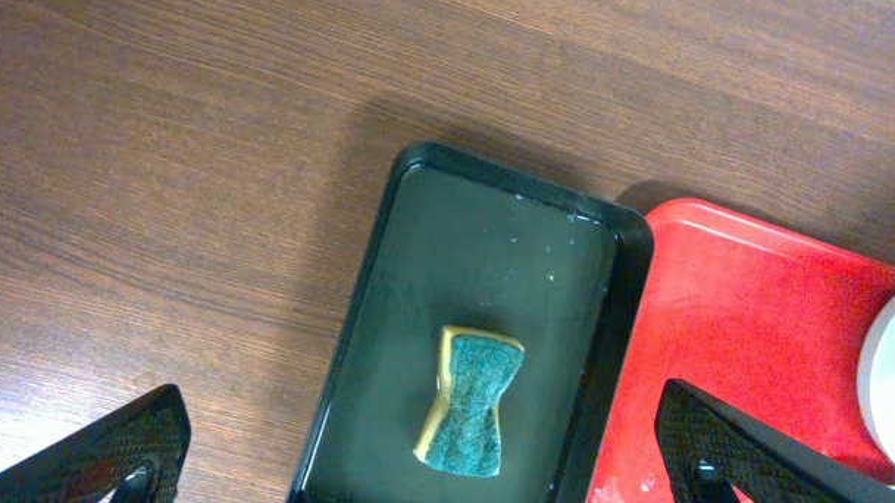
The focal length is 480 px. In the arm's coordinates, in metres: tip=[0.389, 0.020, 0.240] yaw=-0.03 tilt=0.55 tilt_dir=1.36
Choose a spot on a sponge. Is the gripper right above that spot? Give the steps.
Sponge: at (481, 355)
Spot straight below the gripper: (385, 315)
Offset right in the image ≈ 0.063 m
Offset up in the image ≈ -0.024 m
Image right, in the arm's axes = (cos(yaw), sin(yaw)) = (cos(-0.03), sin(-0.03)) = (1.000, -0.030)
Image up, in the arm's axes = (-sin(yaw), cos(yaw)) = (0.030, 1.000)
Move = offset right * image right + offset up * image up = 0.063 * (1.000, -0.030) + (-0.024) * (0.030, 1.000) = (0.062, -0.026) m
Goal = tip + move = (0.389, 0.020) + (0.062, -0.026) = (0.451, -0.006) m
Length of the move = sqrt(0.062^2 + (-0.026)^2) = 0.067 m
Lined up (within 0.02 m)? 0.067 >= 0.02, so no
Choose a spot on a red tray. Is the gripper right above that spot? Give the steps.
Red tray: at (763, 303)
Spot straight below the gripper: (385, 315)
Offset right in the image ≈ 0.299 m
Offset up in the image ≈ 0.009 m
Image right, in the arm's axes = (cos(yaw), sin(yaw)) = (cos(-0.03), sin(-0.03)) = (1.000, -0.030)
Image up, in the arm's axes = (-sin(yaw), cos(yaw)) = (0.030, 1.000)
Move = offset right * image right + offset up * image up = 0.299 * (1.000, -0.030) + 0.009 * (0.030, 1.000) = (0.299, 0.000) m
Goal = tip + move = (0.389, 0.020) + (0.299, 0.000) = (0.688, 0.020) m
Length of the move = sqrt(0.299^2 + 0.000^2) = 0.299 m
Lined up (within 0.02 m)? 0.299 >= 0.02, so no
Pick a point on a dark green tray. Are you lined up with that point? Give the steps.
Dark green tray: at (504, 253)
Spot straight below the gripper: (385, 315)
Offset right in the image ≈ 0.087 m
Offset up in the image ≈ 0.046 m
Image right, in the arm's axes = (cos(yaw), sin(yaw)) = (cos(-0.03), sin(-0.03)) = (1.000, -0.030)
Image up, in the arm's axes = (-sin(yaw), cos(yaw)) = (0.030, 1.000)
Move = offset right * image right + offset up * image up = 0.087 * (1.000, -0.030) + 0.046 * (0.030, 1.000) = (0.088, 0.043) m
Goal = tip + move = (0.389, 0.020) + (0.088, 0.043) = (0.477, 0.063) m
Length of the move = sqrt(0.088^2 + 0.043^2) = 0.098 m
Lined up (within 0.02 m)? 0.098 >= 0.02, so no
